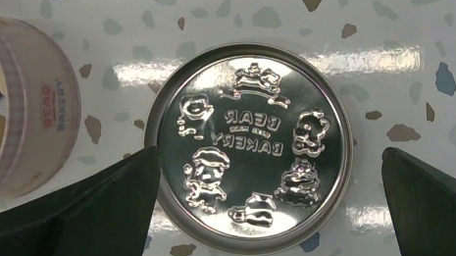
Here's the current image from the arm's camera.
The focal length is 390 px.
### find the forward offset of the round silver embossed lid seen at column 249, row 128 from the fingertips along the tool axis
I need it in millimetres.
76 millimetres from the fingertips.

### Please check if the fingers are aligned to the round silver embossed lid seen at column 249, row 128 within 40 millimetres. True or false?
False

